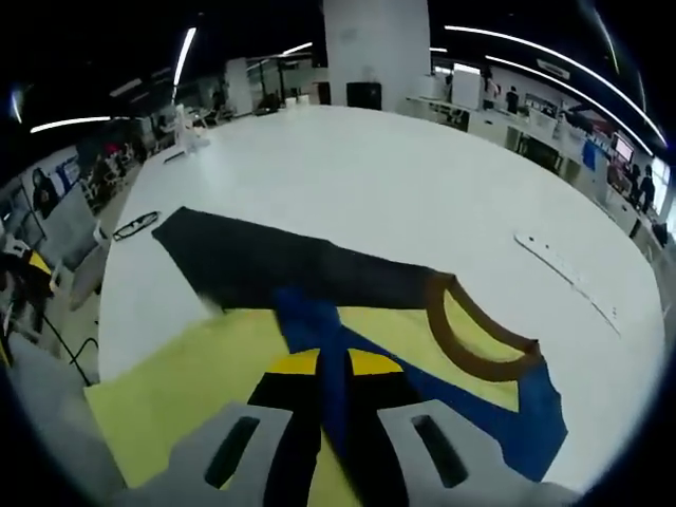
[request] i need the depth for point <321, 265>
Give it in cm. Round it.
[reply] 24 cm
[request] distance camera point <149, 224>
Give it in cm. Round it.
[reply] 34 cm
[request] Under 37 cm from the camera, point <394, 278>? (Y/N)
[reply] Y
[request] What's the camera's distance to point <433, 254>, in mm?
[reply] 242 mm
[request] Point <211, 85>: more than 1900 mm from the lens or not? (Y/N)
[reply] Y
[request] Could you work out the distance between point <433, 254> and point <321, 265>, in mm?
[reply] 129 mm
